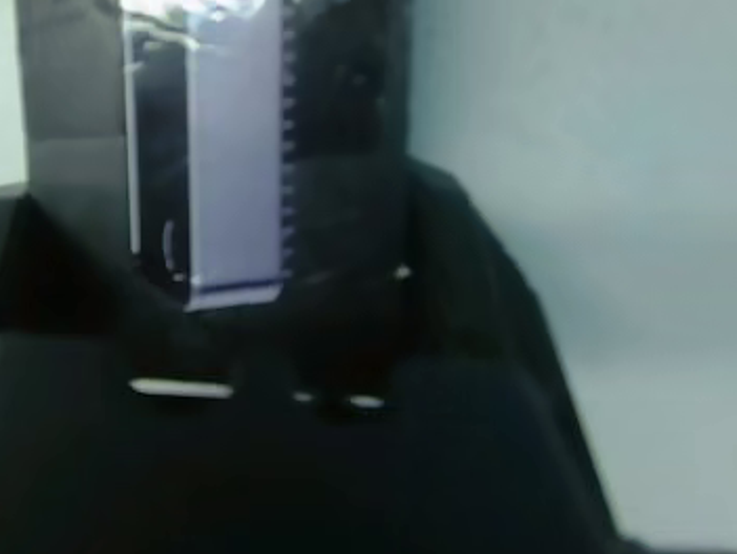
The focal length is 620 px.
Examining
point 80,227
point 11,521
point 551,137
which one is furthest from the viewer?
point 551,137

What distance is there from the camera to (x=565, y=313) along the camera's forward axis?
0.150 metres

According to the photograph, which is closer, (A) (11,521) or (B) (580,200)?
(A) (11,521)

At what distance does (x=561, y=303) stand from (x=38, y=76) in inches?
4.61

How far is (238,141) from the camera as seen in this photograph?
89mm

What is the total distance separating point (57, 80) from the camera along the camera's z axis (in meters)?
0.084

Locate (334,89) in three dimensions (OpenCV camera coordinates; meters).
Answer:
(-0.005, -0.028, 0.091)

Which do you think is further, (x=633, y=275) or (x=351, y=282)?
(x=633, y=275)

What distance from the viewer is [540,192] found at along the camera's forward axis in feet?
0.468

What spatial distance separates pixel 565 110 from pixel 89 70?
98mm

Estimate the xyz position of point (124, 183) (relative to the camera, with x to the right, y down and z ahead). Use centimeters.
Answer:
(-3.6, -1.4, 8.7)

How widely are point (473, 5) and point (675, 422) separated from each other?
0.103 meters

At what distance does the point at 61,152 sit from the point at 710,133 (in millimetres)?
131

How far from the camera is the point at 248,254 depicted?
0.304 ft

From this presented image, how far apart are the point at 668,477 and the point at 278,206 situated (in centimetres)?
12.0

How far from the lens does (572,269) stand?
148mm

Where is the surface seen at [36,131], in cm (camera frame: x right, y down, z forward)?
(-5.1, -2.3, 8.6)

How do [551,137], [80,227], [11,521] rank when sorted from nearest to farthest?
[11,521] → [80,227] → [551,137]

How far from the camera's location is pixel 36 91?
0.085 metres

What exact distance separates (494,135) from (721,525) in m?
0.106

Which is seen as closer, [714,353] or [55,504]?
[55,504]

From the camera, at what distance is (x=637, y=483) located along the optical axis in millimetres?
163

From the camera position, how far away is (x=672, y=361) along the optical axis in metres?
0.157
